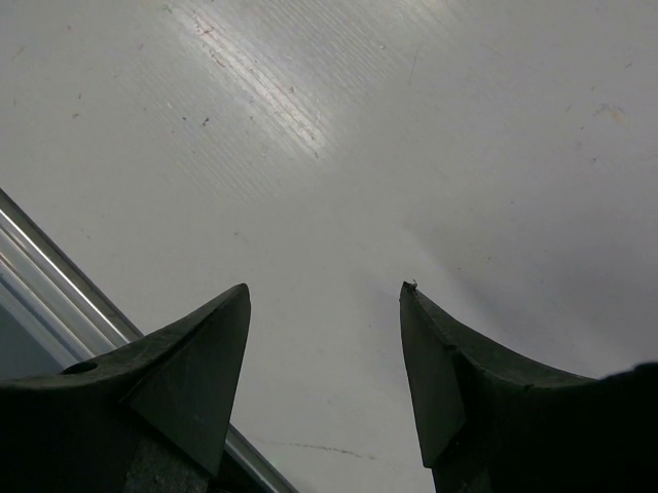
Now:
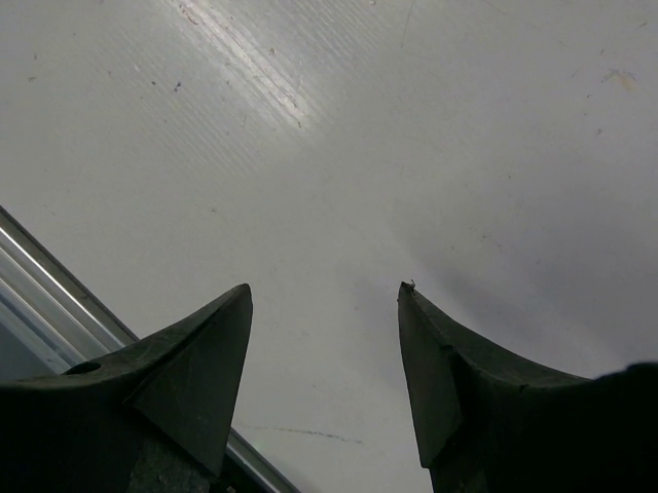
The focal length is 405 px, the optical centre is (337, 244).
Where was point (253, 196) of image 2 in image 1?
[273, 220]
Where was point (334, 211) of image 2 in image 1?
[348, 234]
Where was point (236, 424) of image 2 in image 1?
[252, 438]
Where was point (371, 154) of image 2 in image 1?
[382, 182]
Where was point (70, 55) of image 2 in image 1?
[110, 95]
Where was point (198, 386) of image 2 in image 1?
on the gripper
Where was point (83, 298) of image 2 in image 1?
[112, 315]
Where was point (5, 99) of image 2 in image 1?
[51, 133]
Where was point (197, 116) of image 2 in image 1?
[223, 148]
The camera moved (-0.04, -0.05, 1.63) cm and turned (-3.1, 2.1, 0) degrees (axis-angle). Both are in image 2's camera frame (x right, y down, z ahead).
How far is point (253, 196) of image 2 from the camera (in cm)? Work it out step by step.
In image 1: (273, 220)
Lens distortion: small
Corrected for the turn = (273, 220) rotated by (3.1, -2.1, 0) degrees = (257, 198)
Shift in x = 257 - 253 = 4 px, too small to triangulate
Depth by eye ≈ 24.3 cm
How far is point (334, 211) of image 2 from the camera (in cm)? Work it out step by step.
In image 1: (348, 234)
Lens distortion: small
Corrected for the turn = (348, 234) rotated by (3.1, -2.1, 0) degrees = (333, 212)
Shift in x = 333 - 334 = -1 px, too small to triangulate
Depth by eye ≈ 23.2 cm
